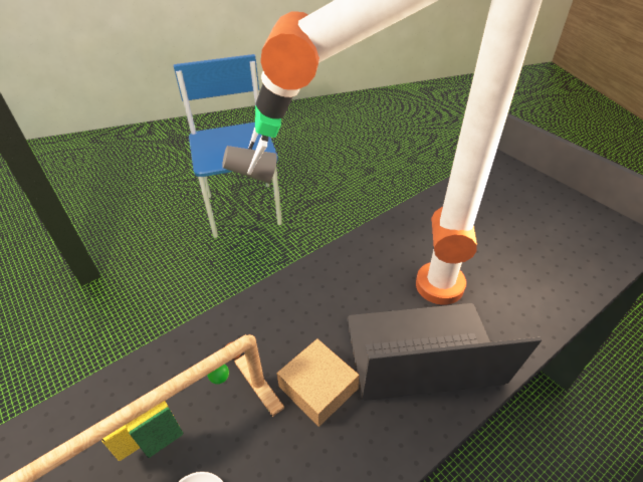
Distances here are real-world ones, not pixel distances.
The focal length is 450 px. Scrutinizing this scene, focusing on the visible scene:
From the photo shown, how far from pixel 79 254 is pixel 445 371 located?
6.534 feet

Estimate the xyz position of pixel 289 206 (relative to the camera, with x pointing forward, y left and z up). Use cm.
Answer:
(280.6, 19.6, 21.5)

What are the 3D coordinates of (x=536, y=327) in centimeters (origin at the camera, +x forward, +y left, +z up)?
(110.2, -52.2, -21.1)

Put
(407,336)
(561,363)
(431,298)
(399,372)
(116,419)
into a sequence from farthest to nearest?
1. (561,363)
2. (431,298)
3. (407,336)
4. (399,372)
5. (116,419)

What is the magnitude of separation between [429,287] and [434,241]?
0.165m

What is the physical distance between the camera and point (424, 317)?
1114 millimetres

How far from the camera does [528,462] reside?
5.631ft

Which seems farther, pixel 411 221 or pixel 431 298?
pixel 411 221

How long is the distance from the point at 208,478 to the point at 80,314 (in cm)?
170.0

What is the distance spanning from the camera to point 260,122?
0.847 m

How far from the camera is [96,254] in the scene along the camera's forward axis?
2.535 m

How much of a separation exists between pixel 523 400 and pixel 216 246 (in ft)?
5.614

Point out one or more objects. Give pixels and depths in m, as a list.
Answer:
- box (317,382): 0.943 m
- sponge (155,429): 0.805 m
- cup (244,161): 0.956 m
- laptop (431,363): 0.860 m

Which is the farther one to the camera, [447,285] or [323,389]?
[447,285]

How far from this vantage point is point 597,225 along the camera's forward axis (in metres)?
1.358

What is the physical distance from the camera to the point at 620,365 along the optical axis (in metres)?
2.000

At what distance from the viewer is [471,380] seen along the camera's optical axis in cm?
95.1

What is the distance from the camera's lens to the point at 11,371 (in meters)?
2.025
